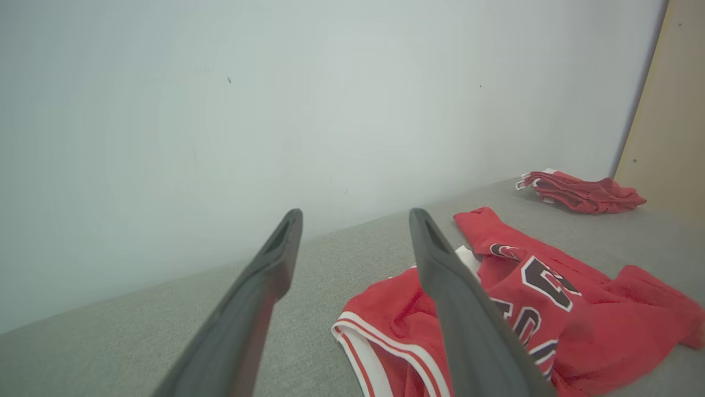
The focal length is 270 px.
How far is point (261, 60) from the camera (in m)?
0.442
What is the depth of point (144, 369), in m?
0.228
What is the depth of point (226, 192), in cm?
48.8
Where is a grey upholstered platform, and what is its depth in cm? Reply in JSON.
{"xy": [101, 350], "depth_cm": 25.1}
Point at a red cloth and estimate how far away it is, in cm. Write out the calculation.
Position in the image: (591, 197)
Edges: (579, 211), (583, 181)
Apparent size = √((583 - 579)² + (211 - 181)²) = 30 px
Real size ≈ 5.0 cm
Distance from the camera = focal length · real size / apparent size = 270 · 5.0 / 30 = 45.0 cm
